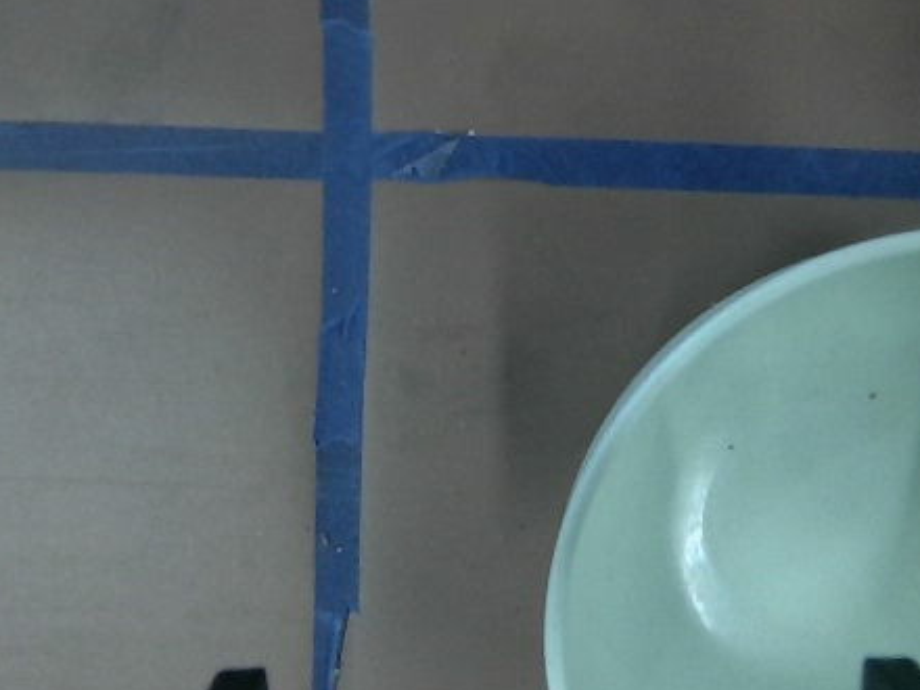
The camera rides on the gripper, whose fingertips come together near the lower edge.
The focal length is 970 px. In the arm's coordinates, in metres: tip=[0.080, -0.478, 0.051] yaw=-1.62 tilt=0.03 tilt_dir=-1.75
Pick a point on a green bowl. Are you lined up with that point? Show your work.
Green bowl: at (889, 454)
Spot straight below the gripper: (553, 659)
Gap right in the picture ≈ 0.078 m
Gap up in the picture ≈ 0.024 m
Picture right, in the arm's axes = (cos(yaw), sin(yaw)) = (cos(-1.62), sin(-1.62)) = (-0.049, -0.999)
Picture up, in the arm's axes = (-sin(yaw), cos(yaw)) = (0.999, -0.049)
Move = gap right × picture right + gap up × picture up = 0.078 × (-0.049, -0.999) + 0.024 × (0.999, -0.049) = (0.020, -0.079) m
Goal = tip + move = (0.080, -0.478) + (0.020, -0.079) = (0.100, -0.557) m
Distance to move = √(0.020² + (-0.079)²) = 0.081 m
Lined up (within 0.02 m)? 0.081 ≥ 0.02, so no
